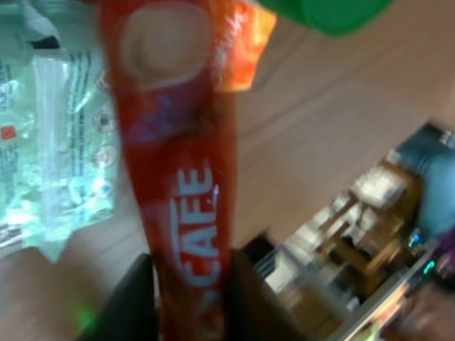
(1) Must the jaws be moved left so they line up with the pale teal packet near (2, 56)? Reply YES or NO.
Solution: YES.
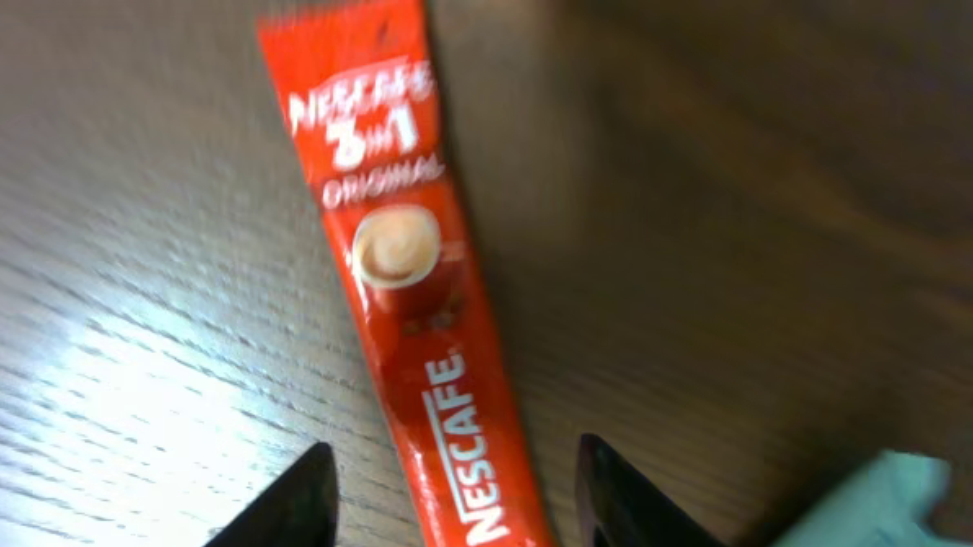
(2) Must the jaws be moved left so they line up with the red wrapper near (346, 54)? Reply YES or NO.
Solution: YES.
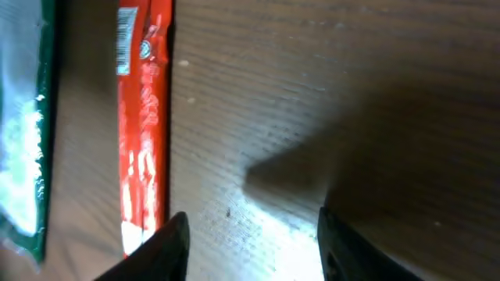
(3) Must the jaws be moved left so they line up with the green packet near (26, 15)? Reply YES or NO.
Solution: YES.
